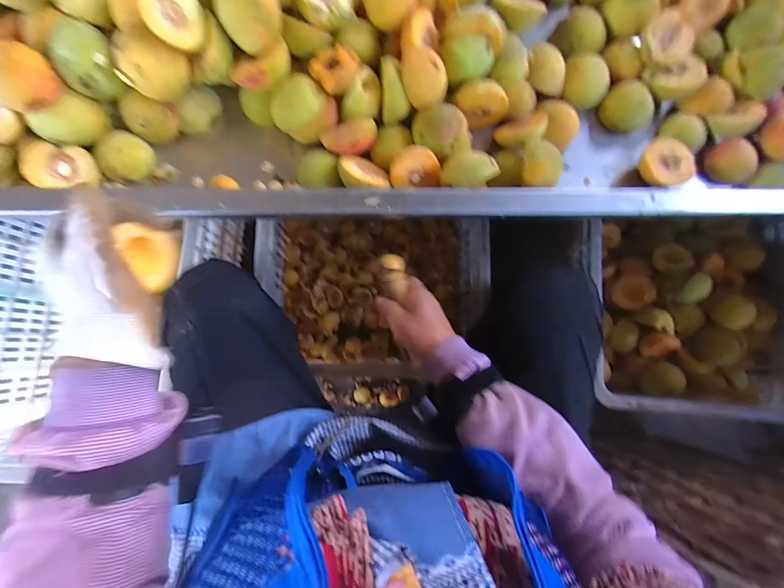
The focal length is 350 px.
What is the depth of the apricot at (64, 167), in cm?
37.3
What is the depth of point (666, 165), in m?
0.40
